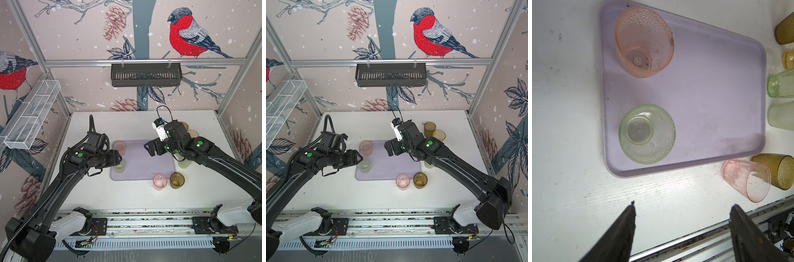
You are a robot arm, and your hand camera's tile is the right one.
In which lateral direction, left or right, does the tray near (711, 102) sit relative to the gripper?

Right

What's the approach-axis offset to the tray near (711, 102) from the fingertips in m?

0.252 m

